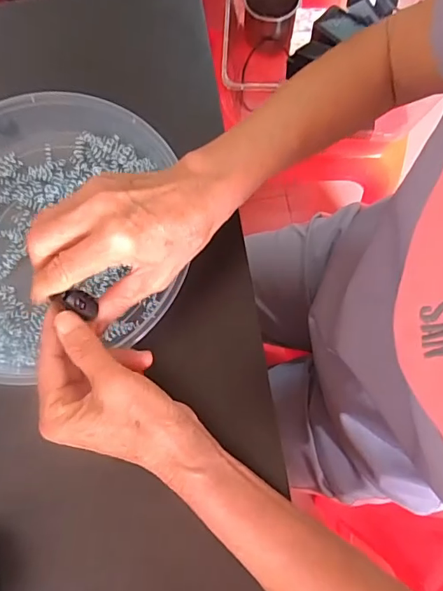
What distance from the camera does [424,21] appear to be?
13.17 inches

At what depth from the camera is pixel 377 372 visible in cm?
36.0

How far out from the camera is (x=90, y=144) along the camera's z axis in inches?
16.06

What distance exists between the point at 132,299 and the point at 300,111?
18.1 centimetres

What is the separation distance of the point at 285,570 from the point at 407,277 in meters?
0.188

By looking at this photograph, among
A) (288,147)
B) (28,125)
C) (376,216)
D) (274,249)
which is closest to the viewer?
(288,147)

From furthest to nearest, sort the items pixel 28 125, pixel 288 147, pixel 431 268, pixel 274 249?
1. pixel 274 249
2. pixel 28 125
3. pixel 288 147
4. pixel 431 268

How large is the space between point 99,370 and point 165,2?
0.378 meters

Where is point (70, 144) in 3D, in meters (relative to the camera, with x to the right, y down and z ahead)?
(-0.135, -0.134, 0.413)

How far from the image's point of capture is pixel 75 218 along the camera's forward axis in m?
0.263

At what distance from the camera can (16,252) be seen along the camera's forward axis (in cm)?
38.1

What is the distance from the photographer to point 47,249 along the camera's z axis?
27.2 cm

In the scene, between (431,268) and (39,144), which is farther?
(39,144)

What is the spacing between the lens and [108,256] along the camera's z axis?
266mm

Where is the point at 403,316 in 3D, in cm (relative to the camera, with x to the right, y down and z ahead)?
(10.7, 1.2, 27.7)

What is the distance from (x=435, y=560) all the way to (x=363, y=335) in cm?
39.6

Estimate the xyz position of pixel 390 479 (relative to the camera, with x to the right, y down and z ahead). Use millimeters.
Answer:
(158, 173, 438)

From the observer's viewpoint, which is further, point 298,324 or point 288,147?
point 298,324

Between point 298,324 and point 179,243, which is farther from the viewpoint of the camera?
point 298,324

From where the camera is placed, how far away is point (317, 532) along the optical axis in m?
0.296

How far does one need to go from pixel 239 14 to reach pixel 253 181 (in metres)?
0.619

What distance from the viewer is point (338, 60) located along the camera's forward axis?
1.162 ft

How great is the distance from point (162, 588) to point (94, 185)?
28.3cm
